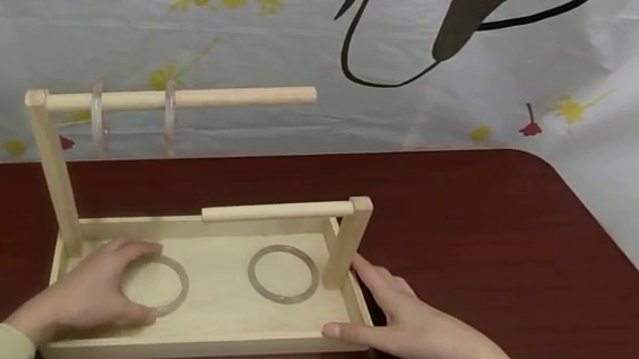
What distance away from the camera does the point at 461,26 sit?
0.62 m

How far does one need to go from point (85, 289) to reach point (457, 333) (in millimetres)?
308

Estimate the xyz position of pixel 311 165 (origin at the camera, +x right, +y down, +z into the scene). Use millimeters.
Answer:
(-11, -22, 766)

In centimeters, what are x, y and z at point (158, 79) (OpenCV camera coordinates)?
(-17.1, -11.9, 56.3)

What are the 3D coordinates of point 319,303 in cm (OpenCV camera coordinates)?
(-0.4, 13.5, 58.9)

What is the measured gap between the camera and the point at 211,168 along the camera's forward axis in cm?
72.1

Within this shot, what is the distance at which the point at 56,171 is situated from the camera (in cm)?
44.8

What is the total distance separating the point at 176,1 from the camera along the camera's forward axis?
19.36 inches

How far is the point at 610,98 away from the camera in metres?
0.69

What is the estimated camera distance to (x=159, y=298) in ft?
1.81

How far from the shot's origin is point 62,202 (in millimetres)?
486

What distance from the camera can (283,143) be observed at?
72.5cm

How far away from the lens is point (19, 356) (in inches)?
15.59

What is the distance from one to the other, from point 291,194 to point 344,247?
0.644 feet
